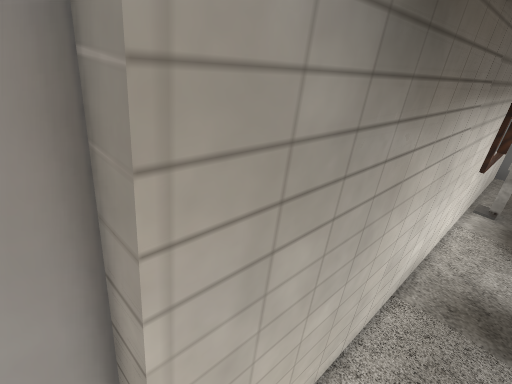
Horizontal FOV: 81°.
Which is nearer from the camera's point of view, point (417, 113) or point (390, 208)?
point (417, 113)

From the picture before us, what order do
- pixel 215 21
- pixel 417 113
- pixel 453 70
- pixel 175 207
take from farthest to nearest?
pixel 453 70 → pixel 417 113 → pixel 175 207 → pixel 215 21

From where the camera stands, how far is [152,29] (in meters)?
0.15

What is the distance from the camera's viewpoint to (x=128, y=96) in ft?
0.49

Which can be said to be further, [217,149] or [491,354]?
[491,354]

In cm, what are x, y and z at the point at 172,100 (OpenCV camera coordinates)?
(-4.7, -5.1, 16.8)

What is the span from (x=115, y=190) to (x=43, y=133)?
0.187 ft

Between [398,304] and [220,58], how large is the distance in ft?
3.27

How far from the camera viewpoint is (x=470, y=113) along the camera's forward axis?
74.3cm

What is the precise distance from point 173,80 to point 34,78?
87 millimetres

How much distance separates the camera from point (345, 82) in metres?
0.29

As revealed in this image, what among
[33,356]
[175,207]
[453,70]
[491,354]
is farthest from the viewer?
[491,354]

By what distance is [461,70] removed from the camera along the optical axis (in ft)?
1.78

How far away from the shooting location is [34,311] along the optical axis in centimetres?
23.2

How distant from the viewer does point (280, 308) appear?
0.39 metres

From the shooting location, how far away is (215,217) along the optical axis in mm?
231

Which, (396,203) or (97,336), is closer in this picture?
(97,336)

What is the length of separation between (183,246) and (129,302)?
0.214 ft

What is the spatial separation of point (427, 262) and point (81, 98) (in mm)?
1289

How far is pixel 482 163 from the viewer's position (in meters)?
1.33

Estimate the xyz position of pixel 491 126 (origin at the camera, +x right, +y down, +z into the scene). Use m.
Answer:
(0.850, -0.236, 1.086)

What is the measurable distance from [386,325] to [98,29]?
963mm

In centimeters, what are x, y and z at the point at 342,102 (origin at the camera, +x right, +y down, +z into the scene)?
(8.5, -8.8, 29.7)
